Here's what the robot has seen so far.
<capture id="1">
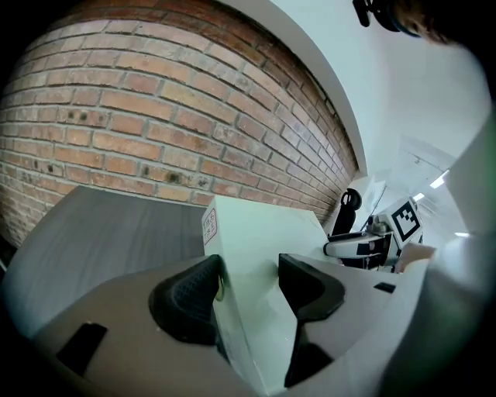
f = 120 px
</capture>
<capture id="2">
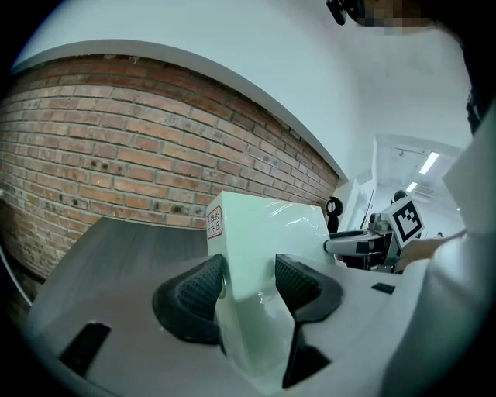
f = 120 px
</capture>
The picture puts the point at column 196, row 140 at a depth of 0.44 m.
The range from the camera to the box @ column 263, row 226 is 0.11 m.
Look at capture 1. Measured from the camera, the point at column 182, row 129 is 0.28 m away.
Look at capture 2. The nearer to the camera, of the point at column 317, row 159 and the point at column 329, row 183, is the point at column 317, row 159.
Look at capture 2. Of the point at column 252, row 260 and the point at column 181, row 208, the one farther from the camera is the point at column 181, row 208.
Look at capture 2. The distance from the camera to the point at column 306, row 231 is 0.13 m.
